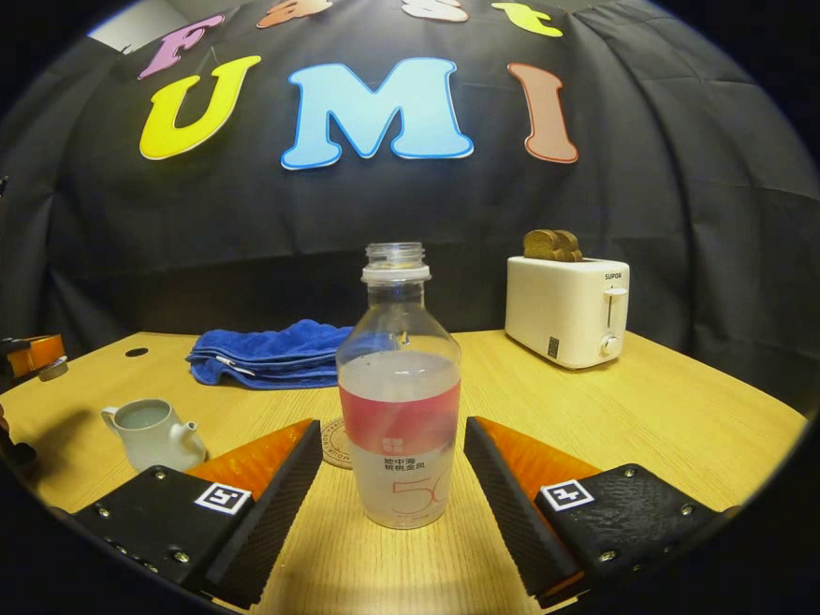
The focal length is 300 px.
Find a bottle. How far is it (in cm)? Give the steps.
Pixel: (396, 355)
Edges: (339, 385), (459, 385)
Span in pixels = 459 - 339 = 120 px
True span ≈ 5.2 cm
Distance from the camera = focal length · true span / span in pixels = 300 · 5.2 / 120 = 13.0 cm
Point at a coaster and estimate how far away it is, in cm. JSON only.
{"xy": [334, 436], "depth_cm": 23.9}
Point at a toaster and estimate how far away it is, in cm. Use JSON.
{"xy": [566, 296], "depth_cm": 34.6}
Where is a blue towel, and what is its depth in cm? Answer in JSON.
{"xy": [275, 359], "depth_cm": 35.9}
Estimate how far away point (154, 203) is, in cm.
51.2
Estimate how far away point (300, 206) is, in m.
0.52
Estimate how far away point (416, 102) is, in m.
0.48
